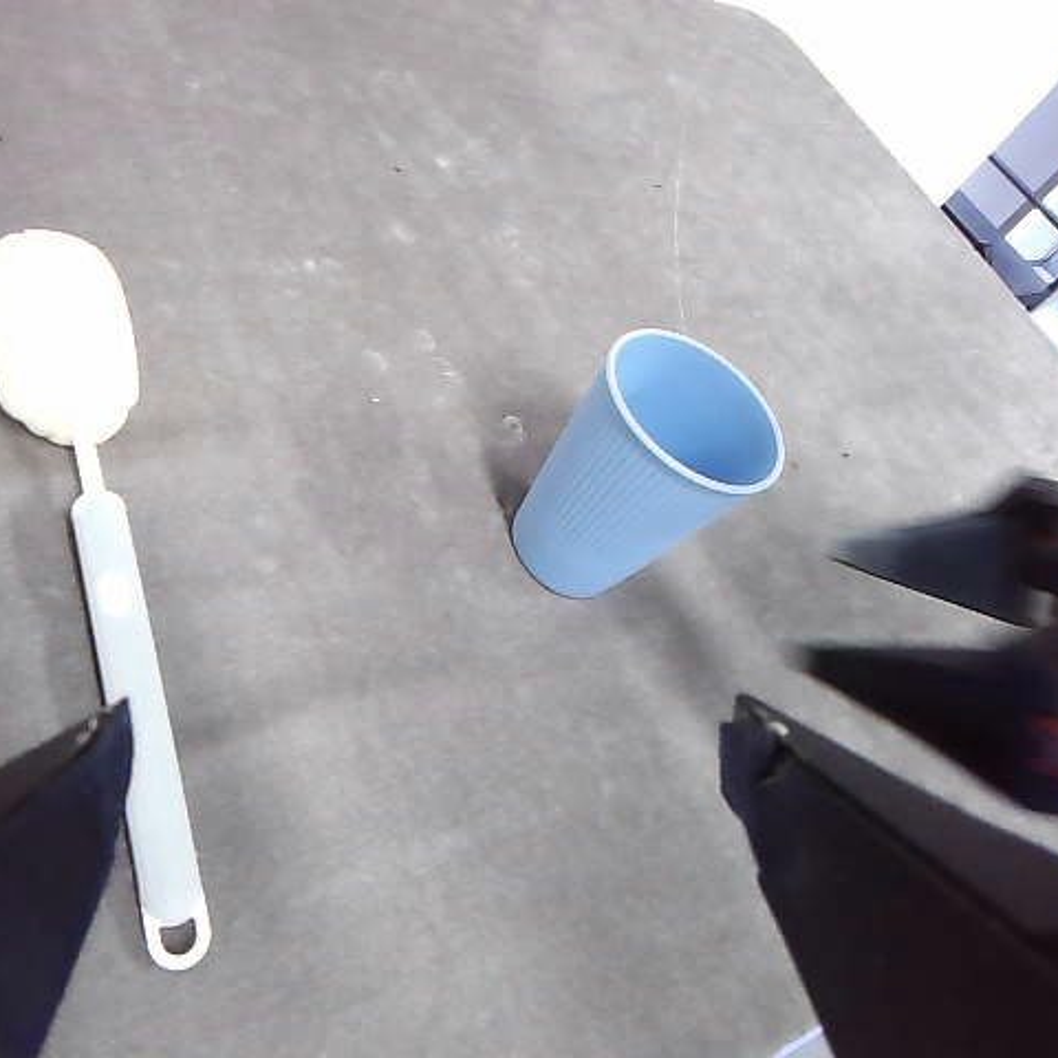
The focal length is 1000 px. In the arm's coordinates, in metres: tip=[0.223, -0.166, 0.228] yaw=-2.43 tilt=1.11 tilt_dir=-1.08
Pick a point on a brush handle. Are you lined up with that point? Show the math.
Brush handle: pixel (157, 814)
Where the gripper would land, going straight down: below the picture
Offset right in the picture ≈ -0.006 m
Offset up in the picture ≈ 0.075 m
Picture right, in the arm's axes = (cos(yaw), sin(yaw)) = (cos(-2.43), sin(-2.43)) = (-0.757, -0.653)
Picture up, in the arm's axes = (-sin(yaw), cos(yaw)) = (0.653, -0.757)
Move = offset right · picture right + offset up · picture up = -0.006 · (-0.757, -0.653) + 0.075 · (0.653, -0.757) = (0.054, -0.053) m
New position = tip + move = (0.223, -0.166) + (0.054, -0.053) = (0.277, -0.219) m
Distance to move = √(0.054² + (-0.053)²) = 0.076 m
Lined up (within 0.02 m)? 0.076 ≥ 0.02, so no
